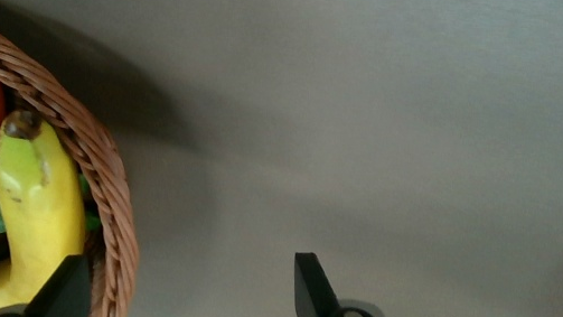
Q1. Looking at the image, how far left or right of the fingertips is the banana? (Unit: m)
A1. Left 0.07 m

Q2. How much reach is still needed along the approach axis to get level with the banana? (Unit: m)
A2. 0.03 m

